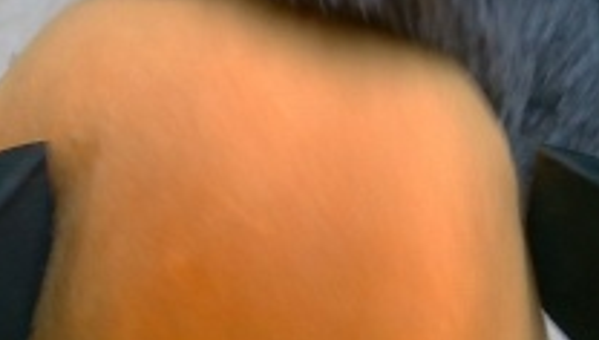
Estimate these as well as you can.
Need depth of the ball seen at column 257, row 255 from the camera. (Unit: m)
0.081 m from the camera.

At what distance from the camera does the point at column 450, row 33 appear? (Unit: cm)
The depth is 10.1 cm.

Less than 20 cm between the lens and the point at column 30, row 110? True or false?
True

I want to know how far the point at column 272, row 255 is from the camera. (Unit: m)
I'd say 0.081 m.

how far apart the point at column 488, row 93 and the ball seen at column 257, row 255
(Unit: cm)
Roughly 5.3 cm.

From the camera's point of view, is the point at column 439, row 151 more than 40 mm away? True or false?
True

